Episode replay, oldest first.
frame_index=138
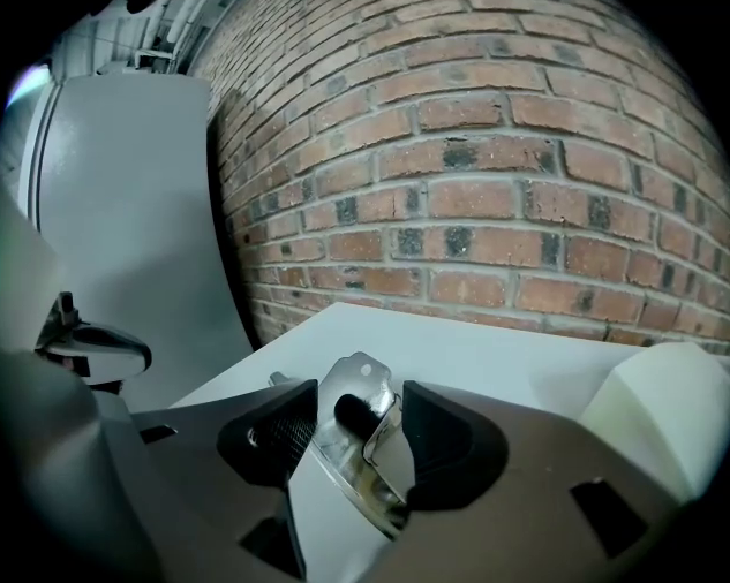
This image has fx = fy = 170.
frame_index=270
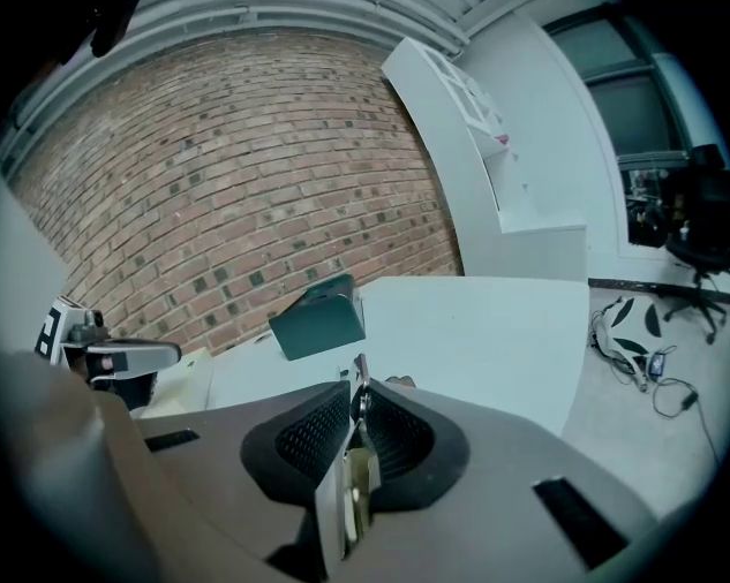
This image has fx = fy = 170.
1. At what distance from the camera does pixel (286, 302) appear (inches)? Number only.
22.1
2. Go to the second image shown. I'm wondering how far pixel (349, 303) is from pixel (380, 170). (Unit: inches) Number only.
29.0
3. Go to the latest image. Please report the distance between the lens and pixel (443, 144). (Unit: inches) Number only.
26.8
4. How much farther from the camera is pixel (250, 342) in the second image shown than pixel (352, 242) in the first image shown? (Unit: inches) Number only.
6.6
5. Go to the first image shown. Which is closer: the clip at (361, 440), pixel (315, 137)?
clip at (361, 440)
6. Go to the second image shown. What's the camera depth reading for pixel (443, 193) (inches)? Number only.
36.2
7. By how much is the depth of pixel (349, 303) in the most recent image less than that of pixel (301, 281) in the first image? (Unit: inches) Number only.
5.1
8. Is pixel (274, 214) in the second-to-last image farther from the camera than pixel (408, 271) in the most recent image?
no
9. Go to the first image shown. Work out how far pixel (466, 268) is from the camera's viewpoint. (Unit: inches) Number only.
8.5
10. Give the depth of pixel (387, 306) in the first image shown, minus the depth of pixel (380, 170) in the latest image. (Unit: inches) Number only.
-16.1
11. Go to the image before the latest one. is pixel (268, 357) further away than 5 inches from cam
yes
